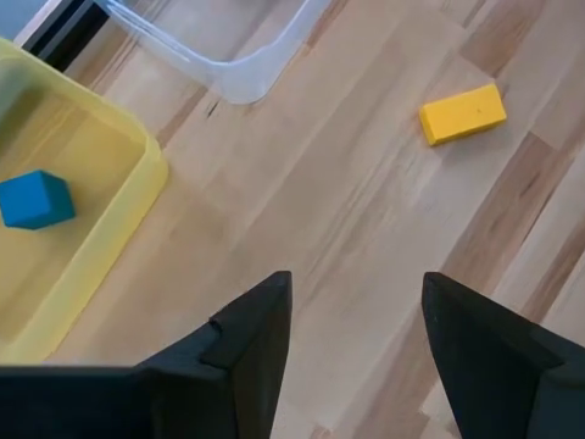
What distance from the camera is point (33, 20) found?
12.37 inches

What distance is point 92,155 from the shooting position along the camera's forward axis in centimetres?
30.3

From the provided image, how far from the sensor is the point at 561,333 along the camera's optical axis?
0.278 m

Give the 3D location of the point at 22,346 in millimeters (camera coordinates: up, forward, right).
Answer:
(-71, 230, -149)

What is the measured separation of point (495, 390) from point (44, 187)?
28.6cm

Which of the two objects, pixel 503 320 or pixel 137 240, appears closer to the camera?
pixel 503 320

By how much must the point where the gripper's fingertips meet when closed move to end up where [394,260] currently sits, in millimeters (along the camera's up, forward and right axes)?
(-10, 180, 56)

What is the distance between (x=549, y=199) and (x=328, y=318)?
0.194 metres

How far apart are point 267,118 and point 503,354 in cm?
26.3

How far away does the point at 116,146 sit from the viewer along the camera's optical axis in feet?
0.994

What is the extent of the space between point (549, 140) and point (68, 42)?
1.219ft

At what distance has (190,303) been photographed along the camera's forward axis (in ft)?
0.948

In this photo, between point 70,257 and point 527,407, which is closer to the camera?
point 527,407

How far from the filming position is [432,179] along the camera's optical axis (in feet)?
0.964

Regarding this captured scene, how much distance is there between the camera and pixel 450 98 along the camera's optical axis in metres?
0.287

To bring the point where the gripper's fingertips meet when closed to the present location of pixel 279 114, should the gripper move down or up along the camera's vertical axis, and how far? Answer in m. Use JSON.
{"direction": "up", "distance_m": 0.100}

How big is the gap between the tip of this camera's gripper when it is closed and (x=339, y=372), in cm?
19.5

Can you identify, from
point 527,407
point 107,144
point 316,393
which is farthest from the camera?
point 107,144

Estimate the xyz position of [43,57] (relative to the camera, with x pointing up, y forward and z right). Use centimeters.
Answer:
(11.5, 29.7, -17.7)

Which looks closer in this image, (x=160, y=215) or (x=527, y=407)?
(x=527, y=407)

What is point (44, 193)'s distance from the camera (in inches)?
10.54

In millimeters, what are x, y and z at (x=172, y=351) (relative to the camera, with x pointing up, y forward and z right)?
(-21, 65, -19)

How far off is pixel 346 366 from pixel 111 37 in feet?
0.995

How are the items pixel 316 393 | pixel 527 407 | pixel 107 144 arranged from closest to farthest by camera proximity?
pixel 527 407, pixel 316 393, pixel 107 144

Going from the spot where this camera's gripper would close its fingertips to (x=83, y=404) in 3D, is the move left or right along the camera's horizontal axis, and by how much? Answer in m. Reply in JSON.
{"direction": "left", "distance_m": 0.038}

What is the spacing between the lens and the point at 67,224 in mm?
297

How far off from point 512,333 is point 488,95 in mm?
268
